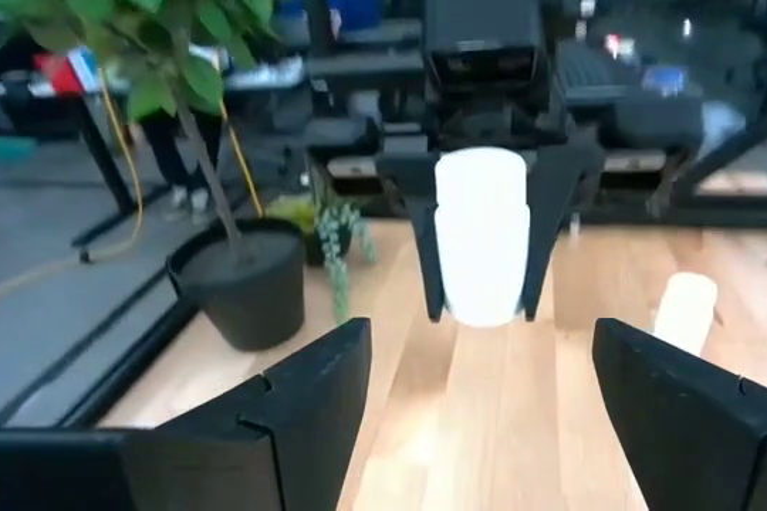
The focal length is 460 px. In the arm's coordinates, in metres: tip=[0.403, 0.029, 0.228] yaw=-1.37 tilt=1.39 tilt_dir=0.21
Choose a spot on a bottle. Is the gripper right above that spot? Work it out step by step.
Bottle: pixel (480, 233)
Going straight down, the gripper lands: below the image
Gap right in the image ≈ 0.008 m
Gap up in the image ≈ 0.072 m
Image right, in the arm's axes = (cos(yaw), sin(yaw)) = (cos(-1.37), sin(-1.37)) = (0.199, -0.980)
Image up, in the arm's axes = (-sin(yaw), cos(yaw)) = (0.980, 0.199)
Move = gap right × image right + gap up × image up = 0.008 × (0.199, -0.980) + 0.072 × (0.980, 0.199) = (0.072, 0.006) m
Target = tip + move = (0.403, 0.029) + (0.072, 0.006) = (0.475, 0.035) m
Distance to move = √(0.072² + 0.006²) = 0.072 m
Lined up (within 0.02 m)? 0.072 ≥ 0.02, so no
